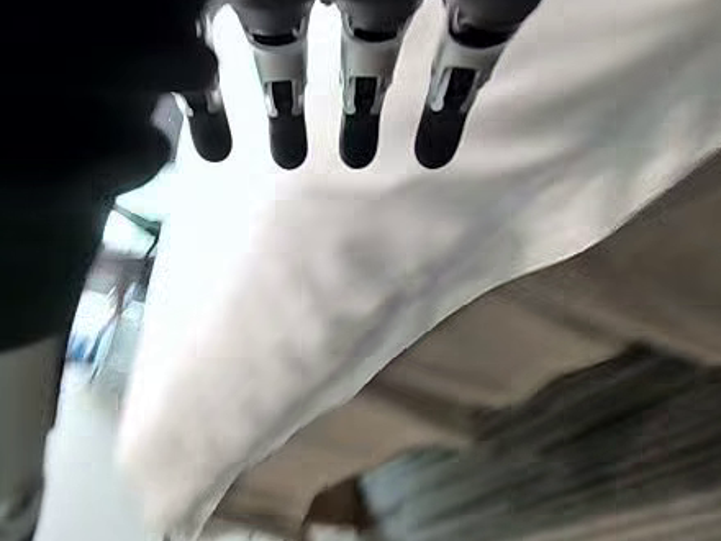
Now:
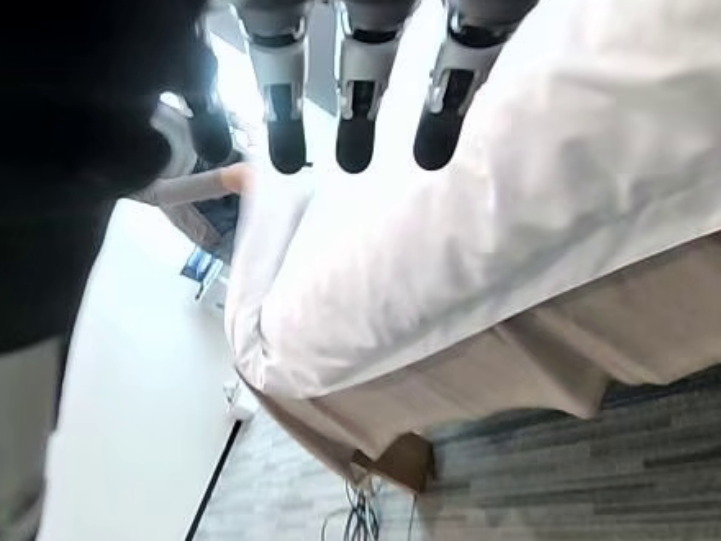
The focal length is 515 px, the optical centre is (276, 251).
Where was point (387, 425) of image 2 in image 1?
[306, 486]
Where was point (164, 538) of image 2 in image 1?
out of view
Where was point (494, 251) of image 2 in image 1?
[329, 339]
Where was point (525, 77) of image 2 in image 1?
[301, 188]
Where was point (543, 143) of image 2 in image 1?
[335, 244]
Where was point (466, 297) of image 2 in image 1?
[323, 379]
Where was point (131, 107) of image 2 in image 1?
on the gripper
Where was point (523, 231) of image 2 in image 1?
[347, 319]
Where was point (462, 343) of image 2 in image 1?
[341, 408]
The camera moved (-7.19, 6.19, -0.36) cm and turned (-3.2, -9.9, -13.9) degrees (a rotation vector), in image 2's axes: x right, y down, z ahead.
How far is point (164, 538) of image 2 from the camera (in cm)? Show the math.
In image 1: out of view, so can't triangulate
Depth ≈ 229.2 cm
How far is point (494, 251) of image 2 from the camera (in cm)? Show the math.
In image 1: (329, 339)
Lens distortion: small
Corrected for the turn = (329, 339) rotated by (3.2, 9.9, 13.9) degrees = (400, 333)
Disparity in x = 400 − 494 = -94 px
Pixels from centre = 400 − 276 = 124 px
Depth = (focal length × move right − pixels from centre × move ahead) / disparity = (515 × (-7.19) − 124 × (-0.36)) / (-94) = (-3702.85 − (-44.64)) / (-94) = -3658.21 / (-94) = 38.9 cm
